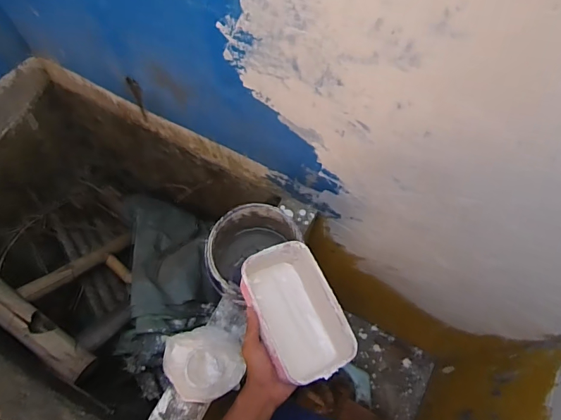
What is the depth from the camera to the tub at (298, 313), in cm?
59.5
